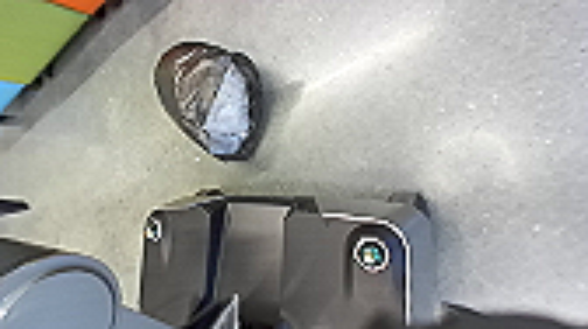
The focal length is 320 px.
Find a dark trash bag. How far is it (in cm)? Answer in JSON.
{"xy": [208, 78], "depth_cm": 78.5}
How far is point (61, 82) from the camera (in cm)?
153.2
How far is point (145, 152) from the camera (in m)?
1.234
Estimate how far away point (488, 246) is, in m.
0.674
